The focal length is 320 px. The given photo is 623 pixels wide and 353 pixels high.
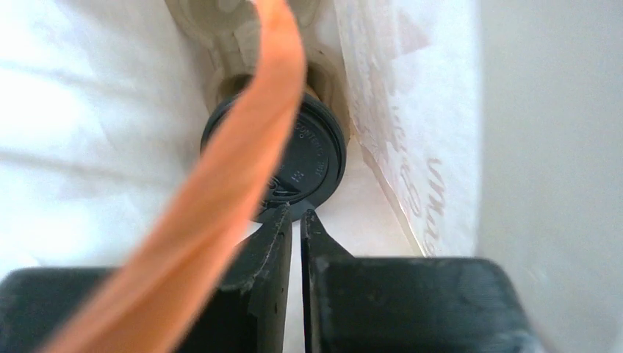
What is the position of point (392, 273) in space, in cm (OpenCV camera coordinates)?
(0.9, 1.1, 3.4)

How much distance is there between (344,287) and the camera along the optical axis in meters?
0.03

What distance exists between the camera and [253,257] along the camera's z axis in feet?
0.28

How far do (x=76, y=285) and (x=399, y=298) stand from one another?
34mm

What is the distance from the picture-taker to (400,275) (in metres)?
0.03

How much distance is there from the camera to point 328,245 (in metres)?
0.10

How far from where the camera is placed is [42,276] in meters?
0.03

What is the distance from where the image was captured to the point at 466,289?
33 mm

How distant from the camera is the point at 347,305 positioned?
0.03 meters

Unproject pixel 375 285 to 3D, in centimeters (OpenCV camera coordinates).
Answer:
(0.7, 1.2, 3.3)

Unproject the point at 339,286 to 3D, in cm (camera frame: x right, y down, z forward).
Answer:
(0.3, 1.2, 3.3)

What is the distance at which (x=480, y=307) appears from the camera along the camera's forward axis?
0.03 metres

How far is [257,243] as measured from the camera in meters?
0.10
